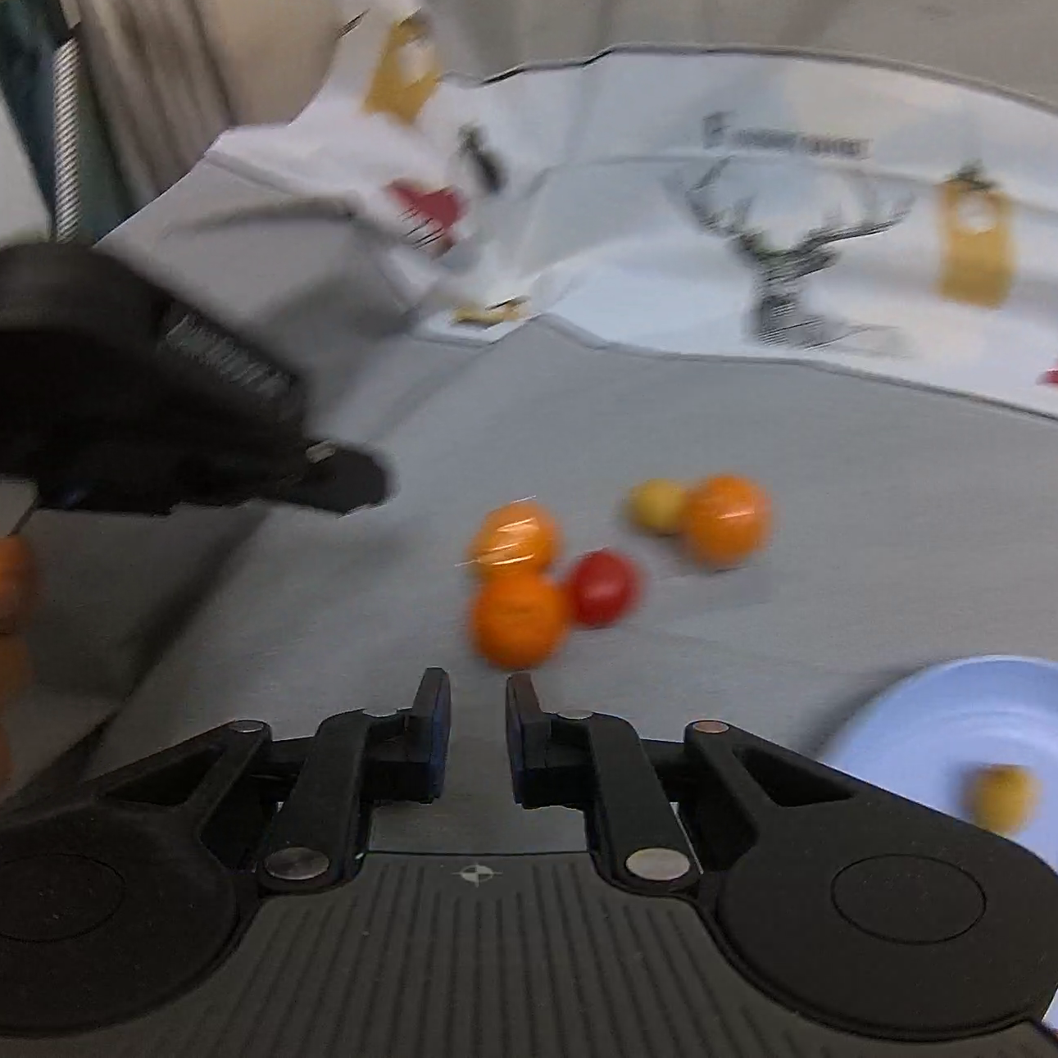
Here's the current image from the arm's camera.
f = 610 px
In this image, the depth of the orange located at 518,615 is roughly 22.8 centimeters.
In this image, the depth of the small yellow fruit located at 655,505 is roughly 26.5 centimeters.
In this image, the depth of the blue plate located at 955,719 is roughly 17.1 centimeters.
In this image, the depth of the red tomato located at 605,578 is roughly 23.9 centimeters.
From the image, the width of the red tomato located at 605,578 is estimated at 2.9 centimeters.
